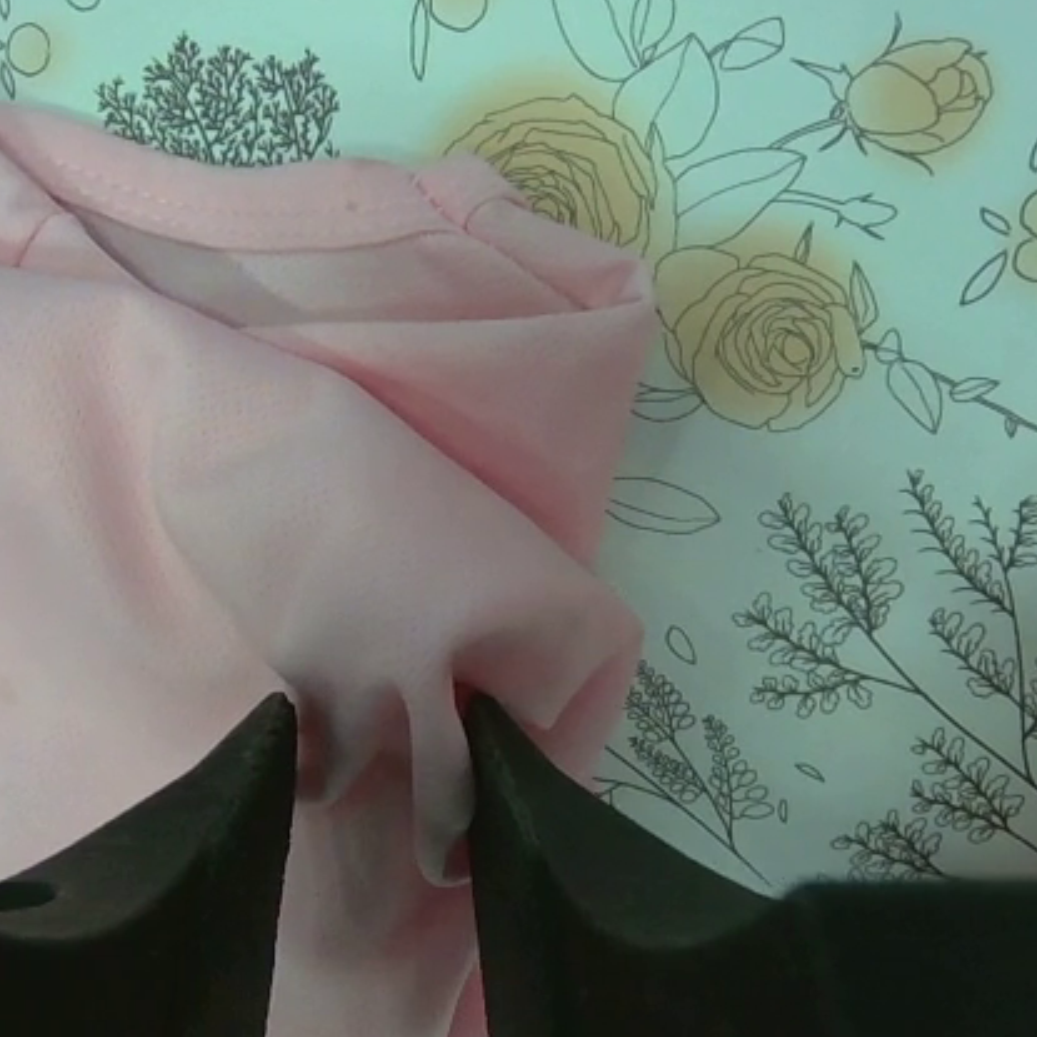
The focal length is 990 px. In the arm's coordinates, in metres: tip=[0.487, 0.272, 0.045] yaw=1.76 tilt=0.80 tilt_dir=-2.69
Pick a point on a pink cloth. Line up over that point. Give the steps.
Pink cloth: at (21, 441)
Spot straight below the gripper: (376, 716)
Error right in the picture ≈ -0.060 m
Error up in the picture ≈ 0.042 m
Picture right, in the arm's axes = (cos(yaw), sin(yaw)) = (cos(1.76), sin(1.76)) = (-0.188, 0.982)
Picture up, in the arm's axes = (-sin(yaw), cos(yaw)) = (-0.982, -0.188)
Move = error right × picture right + error up × picture up = -0.060 × (-0.188, 0.982) + 0.042 × (-0.982, -0.188) = (-0.030, -0.067) m
Goal = tip + move = (0.487, 0.272) + (-0.030, -0.067) = (0.457, 0.205) m
Length of the move = √((-0.030)² + (-0.067)²) = 0.073 m
Lined up before moving (within 0.02 m)? 0.073 ≥ 0.02, so no
